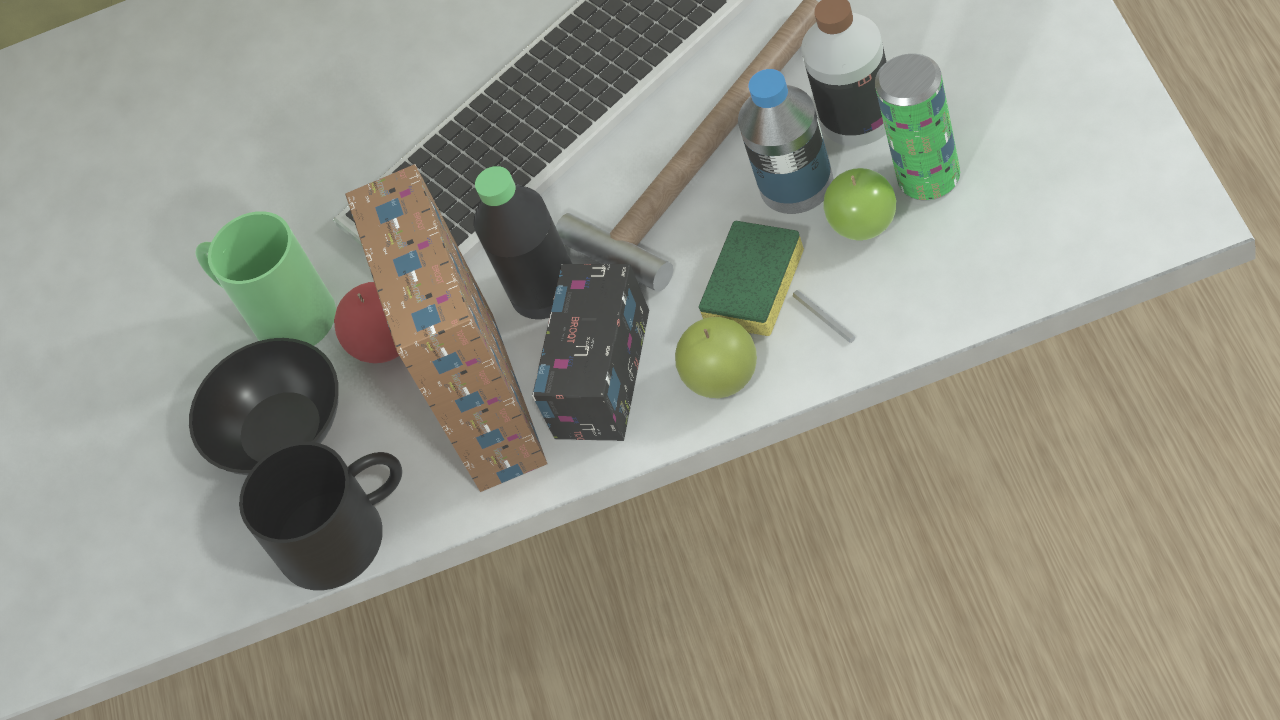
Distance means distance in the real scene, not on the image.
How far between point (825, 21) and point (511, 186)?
0.289m

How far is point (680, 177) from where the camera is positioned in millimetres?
1938

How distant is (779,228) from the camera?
187.6 centimetres

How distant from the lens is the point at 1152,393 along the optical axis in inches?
103.10

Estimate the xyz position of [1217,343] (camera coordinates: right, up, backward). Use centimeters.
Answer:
(67.2, 1.9, -263.4)

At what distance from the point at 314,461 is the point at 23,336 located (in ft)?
1.255

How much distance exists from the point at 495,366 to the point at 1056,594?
101.2cm

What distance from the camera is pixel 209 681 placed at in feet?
8.886

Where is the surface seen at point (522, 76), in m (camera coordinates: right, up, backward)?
(-0.107, 0.257, -2.053)

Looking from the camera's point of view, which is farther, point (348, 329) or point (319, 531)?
point (348, 329)

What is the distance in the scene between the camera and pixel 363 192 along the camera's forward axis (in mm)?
1754

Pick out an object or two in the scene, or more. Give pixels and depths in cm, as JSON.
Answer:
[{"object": "bottle", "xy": [784, 144], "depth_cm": 183.7}, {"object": "can", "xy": [918, 126], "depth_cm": 180.3}]

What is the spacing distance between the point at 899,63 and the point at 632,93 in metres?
0.299

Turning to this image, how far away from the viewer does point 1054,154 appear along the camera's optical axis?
1.884 m

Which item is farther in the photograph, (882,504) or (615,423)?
(882,504)

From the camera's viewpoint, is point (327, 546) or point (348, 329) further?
point (348, 329)

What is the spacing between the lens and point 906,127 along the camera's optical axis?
180.5 cm

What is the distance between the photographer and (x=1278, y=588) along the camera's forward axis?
2.452 meters
